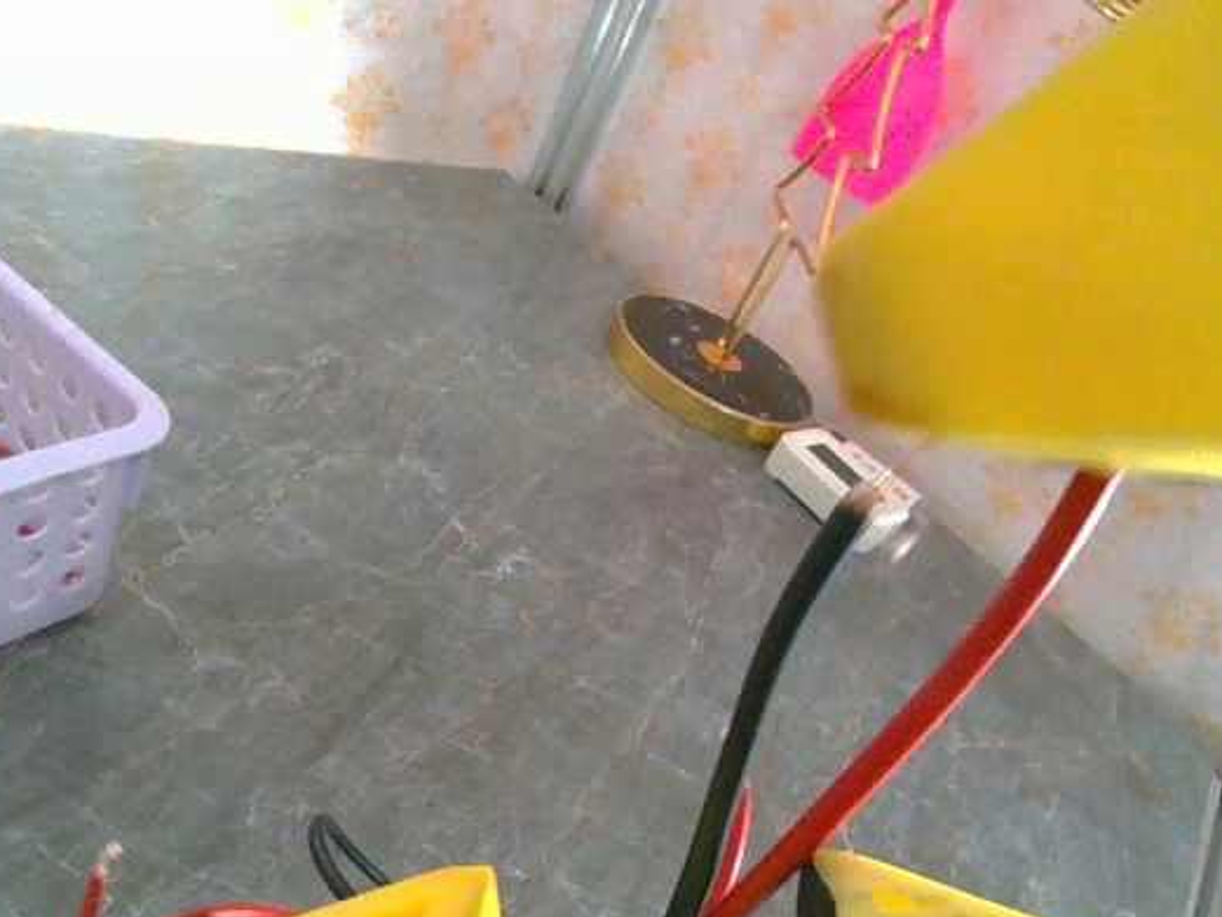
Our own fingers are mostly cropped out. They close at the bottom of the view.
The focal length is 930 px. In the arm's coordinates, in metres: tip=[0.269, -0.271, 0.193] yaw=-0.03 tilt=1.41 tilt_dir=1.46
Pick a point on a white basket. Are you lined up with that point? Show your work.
White basket: at (8, 538)
Where the gripper would land, going straight down: (647, 906)
Error right in the image ≈ -0.128 m
Error up in the image ≈ 0.141 m
Image right, in the arm's axes = (cos(yaw), sin(yaw)) = (cos(-0.03), sin(-0.03)) = (1.000, -0.030)
Image up, in the arm's axes = (-sin(yaw), cos(yaw)) = (0.030, 1.000)
Move = error right × image right + error up × image up = -0.128 × (1.000, -0.030) + 0.141 × (0.030, 1.000) = (-0.124, 0.145) m
Target = tip + move = (0.269, -0.271) + (-0.124, 0.145) = (0.145, -0.126) m
Distance to move = √((-0.124)² + 0.145²) = 0.191 m
Lined up (within 0.02 m)? 0.191 ≥ 0.02, so no
